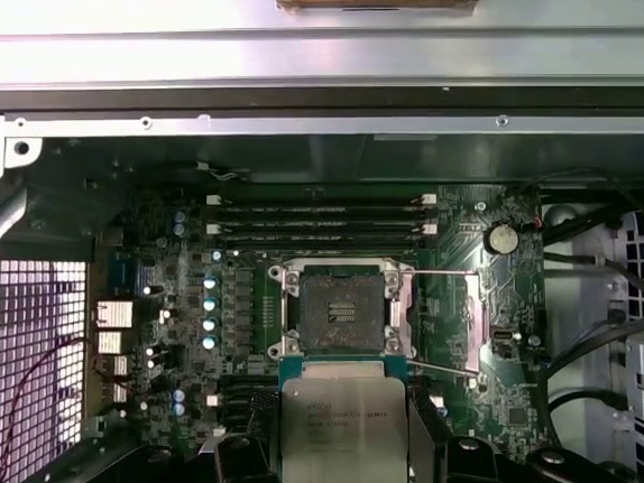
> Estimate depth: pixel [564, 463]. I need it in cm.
Approximately 10 cm.
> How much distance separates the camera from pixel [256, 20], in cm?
34 cm.
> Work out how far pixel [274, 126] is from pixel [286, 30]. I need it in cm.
They're about 21 cm apart.
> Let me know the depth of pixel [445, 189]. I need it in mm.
The depth is 319 mm.
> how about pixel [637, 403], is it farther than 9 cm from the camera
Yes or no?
Yes
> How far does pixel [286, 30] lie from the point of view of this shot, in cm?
It's 34 cm away.
